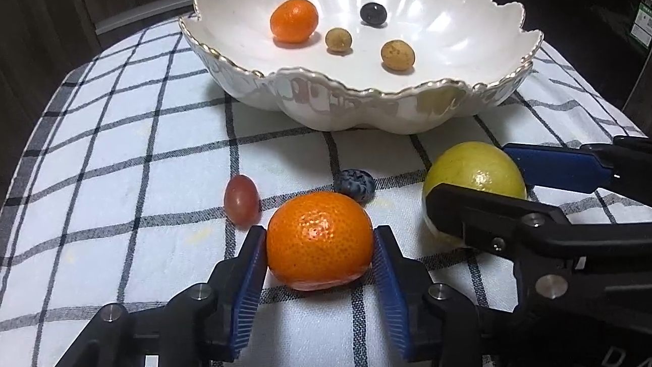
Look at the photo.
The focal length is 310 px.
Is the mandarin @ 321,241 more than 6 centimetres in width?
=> No.
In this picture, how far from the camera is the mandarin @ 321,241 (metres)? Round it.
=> Looks like 0.11 metres.
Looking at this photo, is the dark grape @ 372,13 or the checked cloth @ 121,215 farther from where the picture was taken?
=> My answer is the dark grape.
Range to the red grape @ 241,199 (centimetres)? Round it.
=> I'd estimate 15 centimetres.
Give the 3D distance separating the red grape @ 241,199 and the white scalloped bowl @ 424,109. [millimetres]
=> They're about 101 millimetres apart.
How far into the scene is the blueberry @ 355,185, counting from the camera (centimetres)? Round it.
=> Roughly 16 centimetres from the viewpoint.
